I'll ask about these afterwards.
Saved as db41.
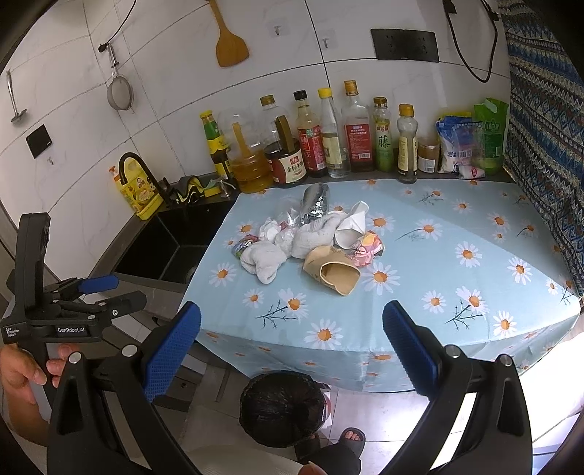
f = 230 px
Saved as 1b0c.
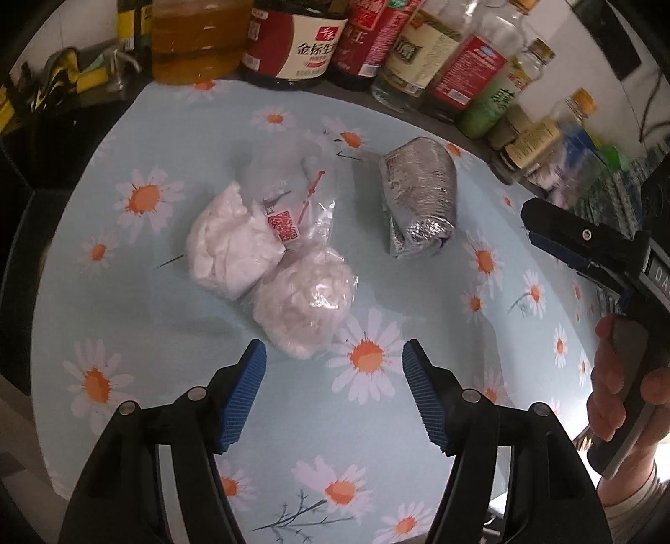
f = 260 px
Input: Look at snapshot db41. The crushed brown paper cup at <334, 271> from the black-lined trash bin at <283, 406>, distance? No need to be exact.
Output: 571 millimeters
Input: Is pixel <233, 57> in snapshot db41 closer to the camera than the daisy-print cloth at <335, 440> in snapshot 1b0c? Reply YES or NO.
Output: NO
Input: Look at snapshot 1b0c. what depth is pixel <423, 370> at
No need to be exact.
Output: 90 millimeters
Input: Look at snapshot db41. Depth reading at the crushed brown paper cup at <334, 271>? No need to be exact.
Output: 344 millimeters
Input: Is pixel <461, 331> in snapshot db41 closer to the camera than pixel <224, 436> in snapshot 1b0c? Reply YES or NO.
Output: NO
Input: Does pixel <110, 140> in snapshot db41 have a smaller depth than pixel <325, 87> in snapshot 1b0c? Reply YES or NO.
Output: NO
